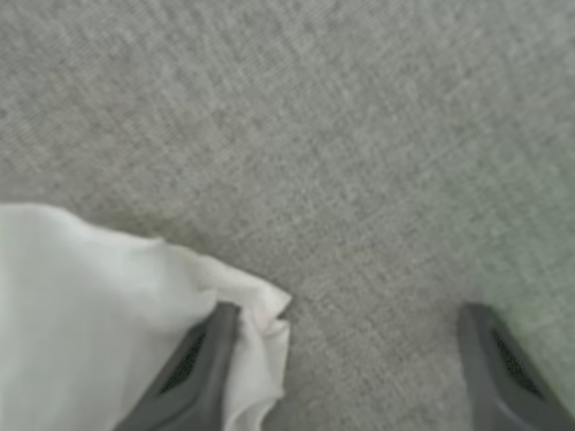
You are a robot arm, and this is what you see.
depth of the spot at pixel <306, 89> 86 mm
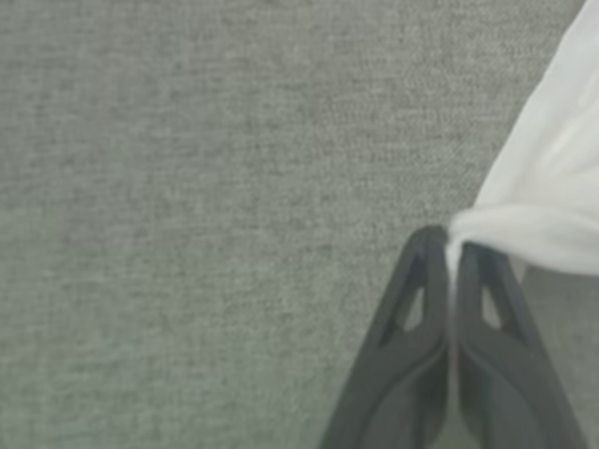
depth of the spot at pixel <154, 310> 132 mm
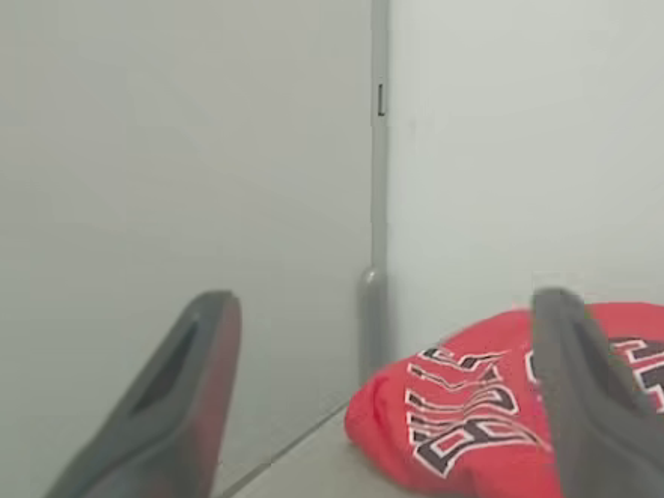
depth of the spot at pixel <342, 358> 897 mm
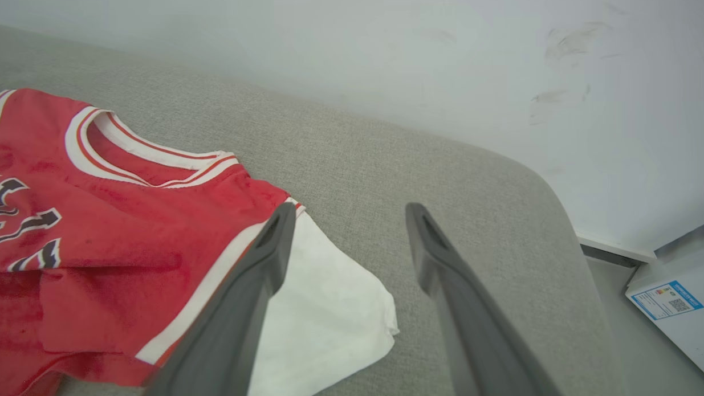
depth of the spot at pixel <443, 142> 375 mm
